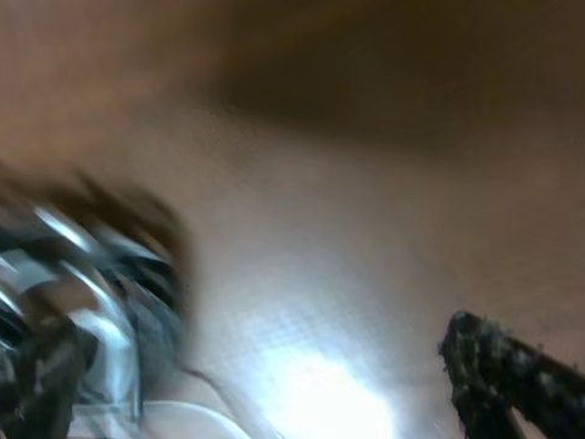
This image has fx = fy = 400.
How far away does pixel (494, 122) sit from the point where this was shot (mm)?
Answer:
Approx. 184mm.
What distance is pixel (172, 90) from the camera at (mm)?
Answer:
Approx. 186mm.
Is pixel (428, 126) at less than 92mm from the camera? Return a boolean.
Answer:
False
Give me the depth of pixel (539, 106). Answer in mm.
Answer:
Approx. 183mm.
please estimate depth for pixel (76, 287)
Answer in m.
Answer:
Approx. 0.200m.
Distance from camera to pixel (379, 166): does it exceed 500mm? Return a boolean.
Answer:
False
